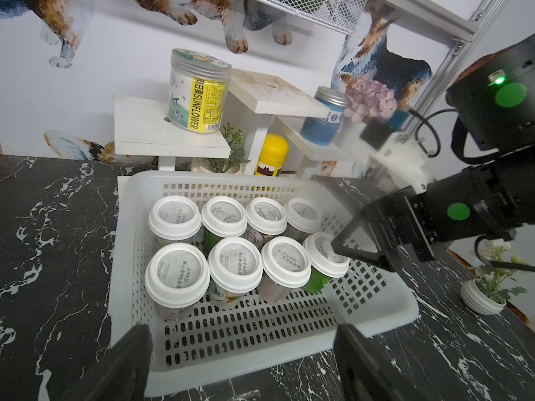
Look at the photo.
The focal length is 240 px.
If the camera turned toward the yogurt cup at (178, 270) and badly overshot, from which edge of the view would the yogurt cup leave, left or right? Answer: right
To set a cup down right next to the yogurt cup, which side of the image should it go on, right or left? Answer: left
